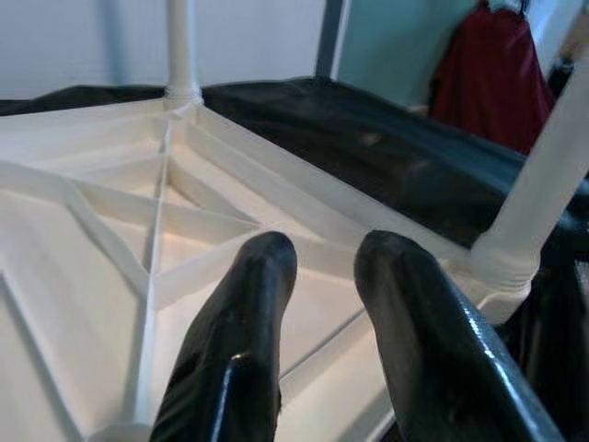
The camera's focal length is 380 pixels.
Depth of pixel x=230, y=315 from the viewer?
Around 6.4 cm.
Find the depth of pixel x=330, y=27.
Around 85.8 cm.
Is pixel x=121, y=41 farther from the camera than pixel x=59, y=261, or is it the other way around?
Pixel x=121, y=41.
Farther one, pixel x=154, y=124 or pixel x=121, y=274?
Pixel x=154, y=124.
